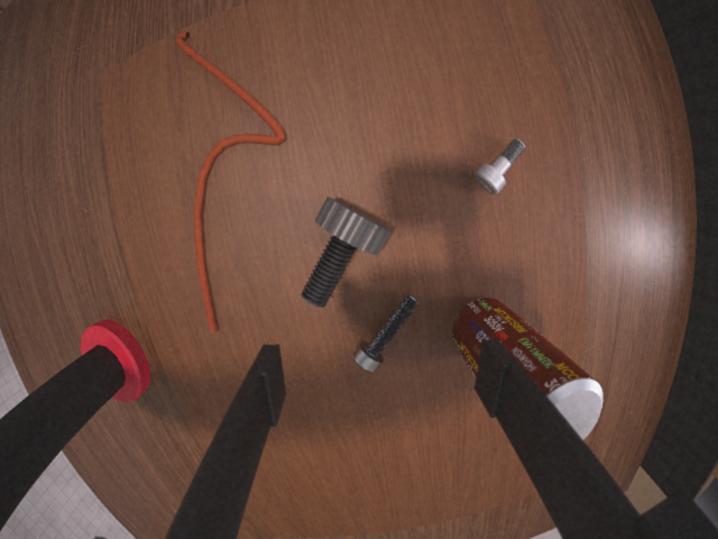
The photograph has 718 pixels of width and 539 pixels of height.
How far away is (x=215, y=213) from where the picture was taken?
0.742 ft

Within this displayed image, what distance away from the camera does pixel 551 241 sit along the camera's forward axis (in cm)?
23.1

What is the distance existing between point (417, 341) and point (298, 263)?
0.376 ft

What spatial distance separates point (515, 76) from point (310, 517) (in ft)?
1.70

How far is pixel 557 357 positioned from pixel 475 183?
0.14m

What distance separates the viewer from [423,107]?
8.21 inches

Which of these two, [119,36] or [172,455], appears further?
[172,455]

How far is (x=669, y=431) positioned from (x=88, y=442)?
3.208ft

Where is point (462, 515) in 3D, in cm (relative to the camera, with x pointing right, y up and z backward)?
(13.7, -32.9, -31.4)

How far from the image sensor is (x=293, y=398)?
0.865ft

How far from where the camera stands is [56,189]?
216 mm

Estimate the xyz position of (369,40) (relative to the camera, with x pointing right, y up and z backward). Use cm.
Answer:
(0.7, 17.4, -19.6)

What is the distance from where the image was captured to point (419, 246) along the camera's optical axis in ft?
0.76

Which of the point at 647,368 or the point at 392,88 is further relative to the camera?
the point at 647,368

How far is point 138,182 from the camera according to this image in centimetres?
21.9

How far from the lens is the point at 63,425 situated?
14.3 cm

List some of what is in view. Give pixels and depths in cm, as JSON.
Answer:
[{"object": "bolt", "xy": [339, 249], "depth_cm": 20.2}, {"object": "can", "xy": [532, 356], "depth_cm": 14.5}]

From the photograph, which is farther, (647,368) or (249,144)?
(647,368)
